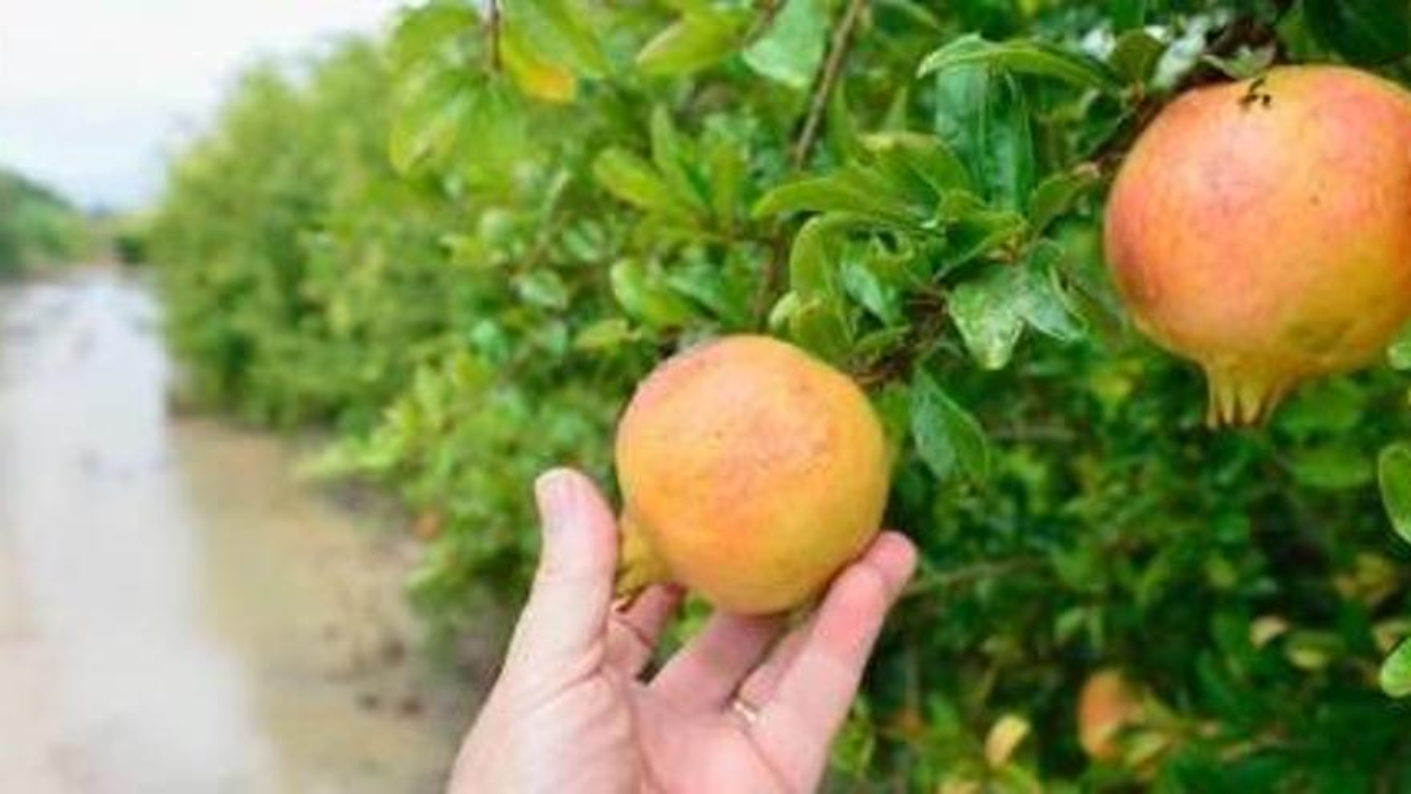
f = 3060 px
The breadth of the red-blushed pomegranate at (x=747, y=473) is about 0.077 meters.
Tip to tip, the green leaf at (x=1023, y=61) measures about 0.052 meters.
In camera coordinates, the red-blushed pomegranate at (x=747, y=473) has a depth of 0.853 meters.
